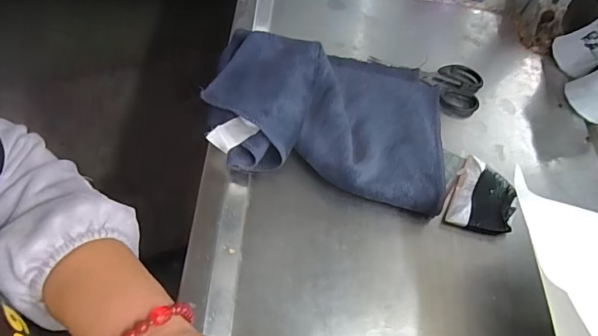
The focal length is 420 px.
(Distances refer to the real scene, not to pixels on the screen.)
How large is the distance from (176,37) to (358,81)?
3.234 feet

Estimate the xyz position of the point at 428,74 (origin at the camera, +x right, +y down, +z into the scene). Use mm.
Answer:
(153, -111, 499)

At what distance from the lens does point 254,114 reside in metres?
0.390

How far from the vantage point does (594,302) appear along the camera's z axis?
12.51 inches

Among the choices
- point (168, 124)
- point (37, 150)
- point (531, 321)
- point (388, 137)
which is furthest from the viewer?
point (168, 124)

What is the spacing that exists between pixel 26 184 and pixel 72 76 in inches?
44.86

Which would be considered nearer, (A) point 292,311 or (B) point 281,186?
(A) point 292,311

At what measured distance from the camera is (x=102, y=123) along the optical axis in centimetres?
120.8

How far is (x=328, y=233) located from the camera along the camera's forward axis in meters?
0.370

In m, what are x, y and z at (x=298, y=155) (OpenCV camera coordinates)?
(0.000, -0.012, 0.402)

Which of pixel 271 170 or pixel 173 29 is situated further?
pixel 173 29

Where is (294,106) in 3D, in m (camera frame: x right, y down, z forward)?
(-0.004, -0.058, 0.397)

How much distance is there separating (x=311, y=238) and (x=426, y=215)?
112 mm

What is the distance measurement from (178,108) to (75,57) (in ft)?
1.244

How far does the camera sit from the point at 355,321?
1.109ft

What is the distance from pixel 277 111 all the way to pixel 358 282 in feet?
0.552

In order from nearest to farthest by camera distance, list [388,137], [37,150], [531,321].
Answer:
1. [37,150]
2. [531,321]
3. [388,137]

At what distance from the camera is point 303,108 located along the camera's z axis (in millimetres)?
404

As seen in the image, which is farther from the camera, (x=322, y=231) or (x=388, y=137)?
(x=388, y=137)

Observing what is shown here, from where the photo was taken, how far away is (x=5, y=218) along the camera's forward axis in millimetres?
282

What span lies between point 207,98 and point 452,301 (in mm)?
297

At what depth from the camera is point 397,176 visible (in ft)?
1.296

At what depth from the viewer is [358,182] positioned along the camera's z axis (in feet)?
1.253
